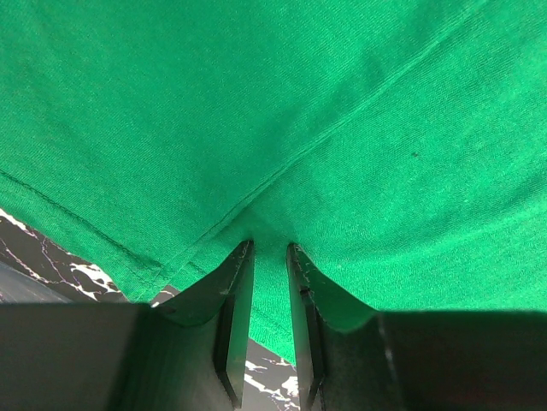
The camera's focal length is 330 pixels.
(1) State how much farther from the camera the spot at (438, 112) is than the spot at (473, 342).
Options: 298 millimeters | 79 millimeters | 153 millimeters
Solution: 79 millimeters
(2) Which of the spot at (218, 211) or the spot at (470, 86) is the shorter distance from the camera?
Options: the spot at (218, 211) | the spot at (470, 86)
Solution: the spot at (470, 86)
(3) Find the distance between the spot at (20, 161) and the camera.
Options: 195 millimeters | 130 millimeters
Solution: 130 millimeters
(4) What's the depth of the spot at (468, 184) in this frame?
Options: 211 millimeters | 125 millimeters | 357 millimeters | 603 millimeters
Solution: 125 millimeters
(5) dist the spot at (473, 342) to the spot at (476, 29)?
Options: 49 millimeters | 97 millimeters
Solution: 97 millimeters
(6) The spot at (218, 211) is how far from the spot at (438, 112)?
Options: 90 millimeters | 46 millimeters | 178 millimeters
Solution: 90 millimeters
